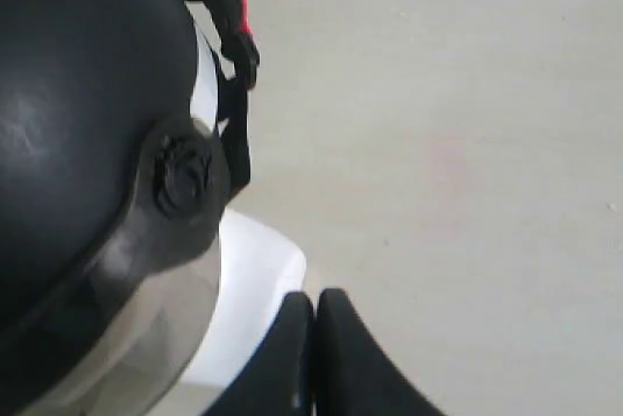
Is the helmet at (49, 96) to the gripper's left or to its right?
left
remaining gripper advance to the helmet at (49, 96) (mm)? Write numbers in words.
seventy-six millimetres
